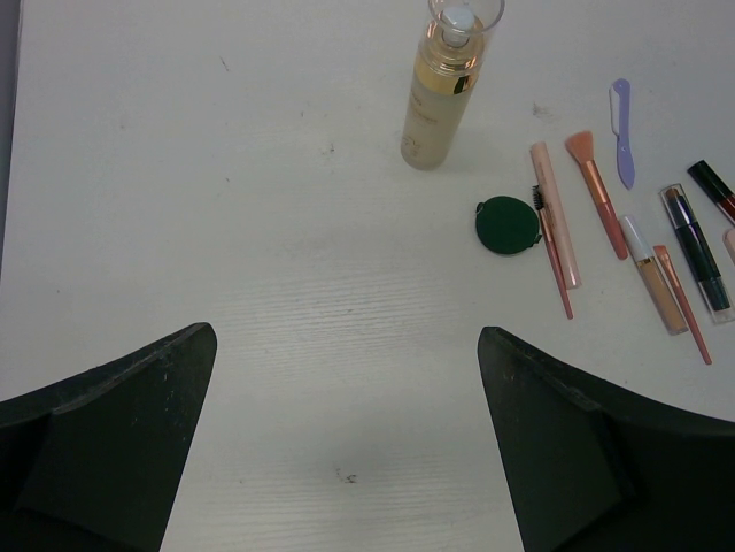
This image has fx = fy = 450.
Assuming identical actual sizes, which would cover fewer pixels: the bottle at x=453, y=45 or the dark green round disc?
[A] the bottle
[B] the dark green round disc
B
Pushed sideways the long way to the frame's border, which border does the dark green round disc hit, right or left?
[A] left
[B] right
A
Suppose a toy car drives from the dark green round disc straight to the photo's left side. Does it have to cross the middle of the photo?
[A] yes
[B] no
A
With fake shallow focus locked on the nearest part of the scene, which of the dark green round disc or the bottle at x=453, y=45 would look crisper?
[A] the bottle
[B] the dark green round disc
A
